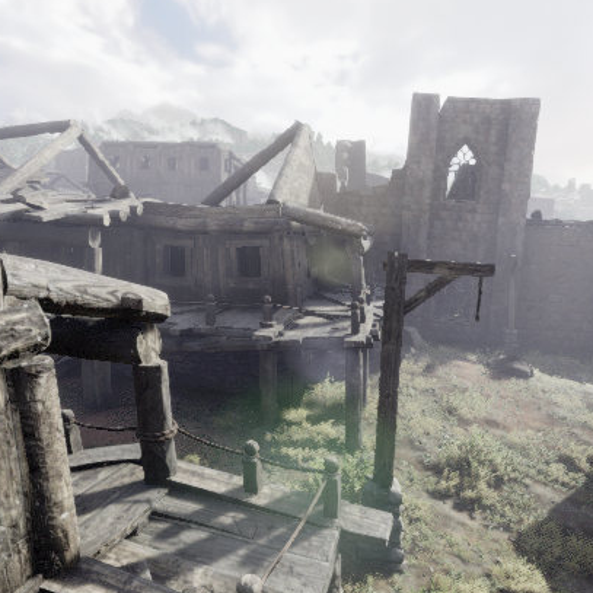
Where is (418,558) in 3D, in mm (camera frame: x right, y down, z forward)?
(1915, 4072, 7035)

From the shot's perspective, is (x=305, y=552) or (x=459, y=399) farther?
(x=459, y=399)

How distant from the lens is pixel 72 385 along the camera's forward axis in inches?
579

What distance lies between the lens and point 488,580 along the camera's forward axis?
6.86 meters

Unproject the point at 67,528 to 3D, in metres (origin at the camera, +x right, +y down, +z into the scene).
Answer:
(-2.13, 2.18, 4.51)

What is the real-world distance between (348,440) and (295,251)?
5565mm

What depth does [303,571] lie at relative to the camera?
5098 mm

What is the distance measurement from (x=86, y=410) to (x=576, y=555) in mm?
11835

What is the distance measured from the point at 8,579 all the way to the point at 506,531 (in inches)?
327

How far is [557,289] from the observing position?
22502mm

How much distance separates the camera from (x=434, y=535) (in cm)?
782

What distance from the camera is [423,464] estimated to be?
11.1 metres

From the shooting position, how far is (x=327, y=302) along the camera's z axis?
52.4 ft

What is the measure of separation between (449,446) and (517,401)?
4.90 metres

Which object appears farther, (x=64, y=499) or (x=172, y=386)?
(x=172, y=386)

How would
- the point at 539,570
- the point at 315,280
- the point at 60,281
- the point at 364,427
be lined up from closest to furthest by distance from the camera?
the point at 60,281 → the point at 539,570 → the point at 364,427 → the point at 315,280

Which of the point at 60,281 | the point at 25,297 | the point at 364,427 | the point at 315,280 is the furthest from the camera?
the point at 315,280

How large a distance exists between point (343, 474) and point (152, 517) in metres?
3.83

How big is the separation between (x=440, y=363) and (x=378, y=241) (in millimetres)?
8423

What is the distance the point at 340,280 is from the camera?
22.5m

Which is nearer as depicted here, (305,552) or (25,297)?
(25,297)

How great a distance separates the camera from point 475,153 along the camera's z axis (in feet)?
74.8

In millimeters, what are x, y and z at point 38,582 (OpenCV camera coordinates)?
(-2316, 2587, 4348)
